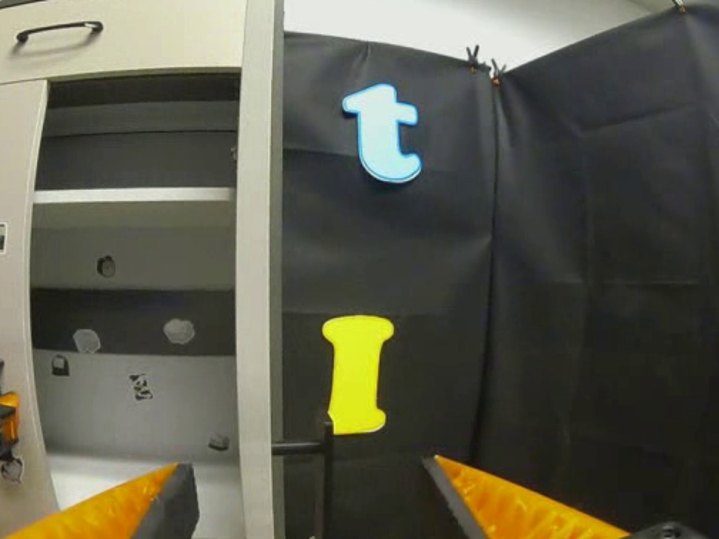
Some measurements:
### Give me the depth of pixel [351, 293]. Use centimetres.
97.0 centimetres

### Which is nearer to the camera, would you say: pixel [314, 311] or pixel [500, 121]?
pixel [314, 311]

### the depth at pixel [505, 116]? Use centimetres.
120.6 centimetres

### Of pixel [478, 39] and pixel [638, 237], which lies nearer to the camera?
pixel [638, 237]

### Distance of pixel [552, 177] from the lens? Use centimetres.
103.4 centimetres

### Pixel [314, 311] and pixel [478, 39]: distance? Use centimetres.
113.6 centimetres

